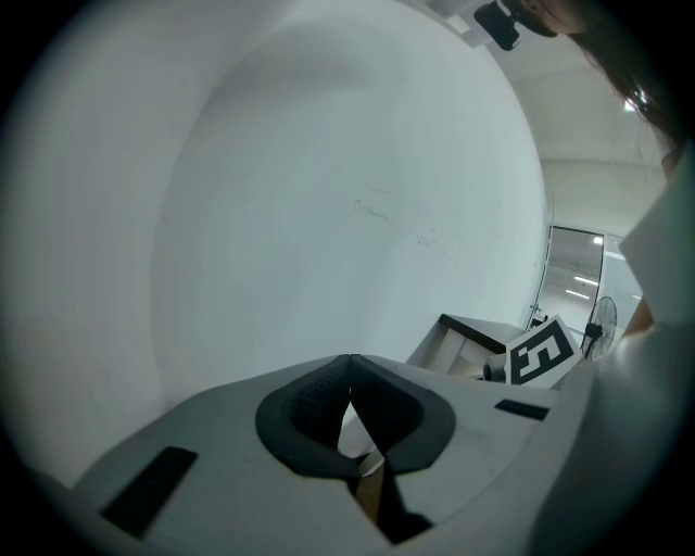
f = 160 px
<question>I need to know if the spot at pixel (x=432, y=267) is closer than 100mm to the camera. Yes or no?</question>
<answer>no</answer>
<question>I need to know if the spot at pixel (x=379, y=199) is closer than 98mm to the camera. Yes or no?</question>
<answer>no</answer>
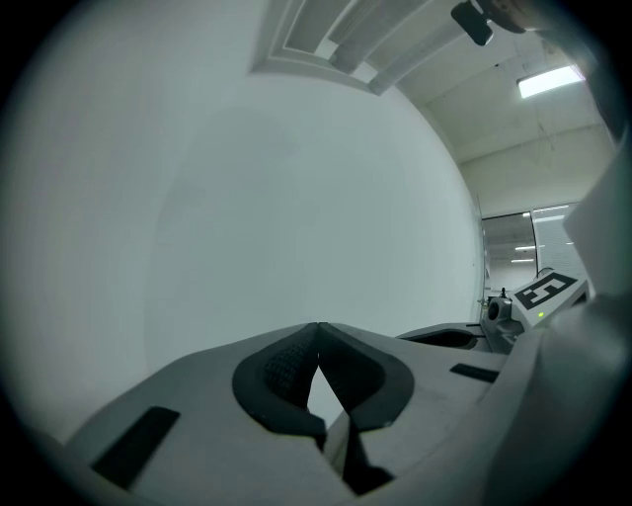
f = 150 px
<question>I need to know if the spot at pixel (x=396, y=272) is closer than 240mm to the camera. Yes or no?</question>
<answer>no</answer>
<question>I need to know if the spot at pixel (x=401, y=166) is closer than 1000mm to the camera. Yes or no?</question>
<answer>yes</answer>
